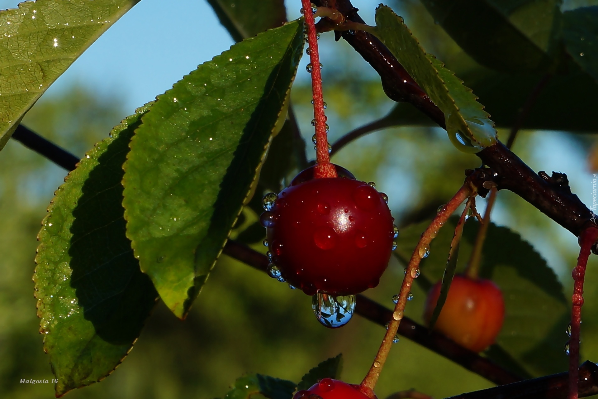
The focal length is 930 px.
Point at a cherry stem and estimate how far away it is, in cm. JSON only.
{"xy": [410, 280], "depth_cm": 11.5}
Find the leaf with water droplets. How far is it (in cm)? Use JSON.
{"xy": [204, 159], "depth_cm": 11.6}
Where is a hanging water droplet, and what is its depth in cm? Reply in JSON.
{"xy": [333, 309], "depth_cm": 13.3}
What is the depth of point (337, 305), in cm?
13.3
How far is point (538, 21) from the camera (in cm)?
17.1
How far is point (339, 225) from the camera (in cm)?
11.6
